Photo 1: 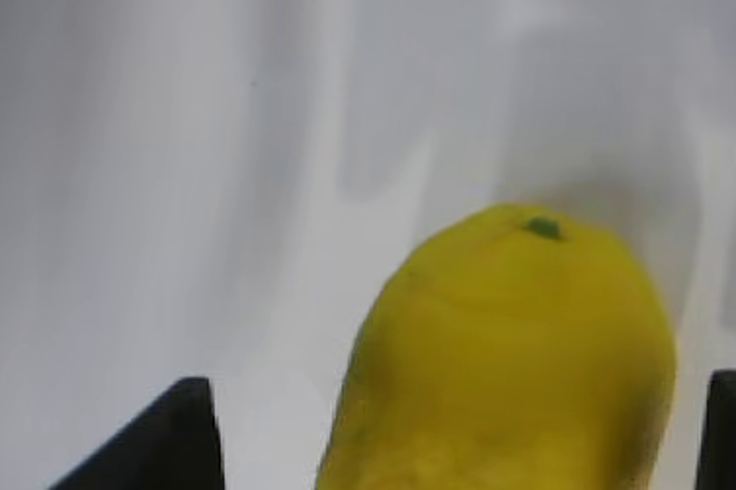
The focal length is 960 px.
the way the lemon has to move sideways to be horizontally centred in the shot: left.
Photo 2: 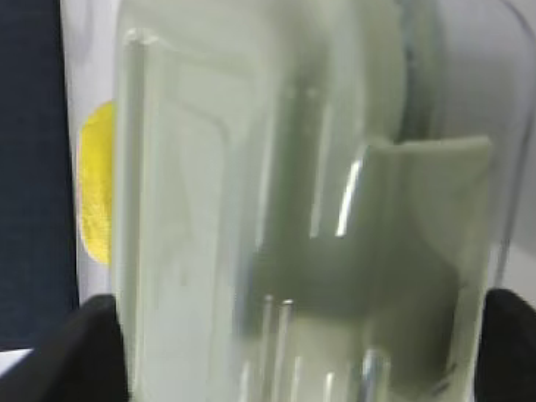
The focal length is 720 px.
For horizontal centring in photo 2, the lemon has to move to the right.
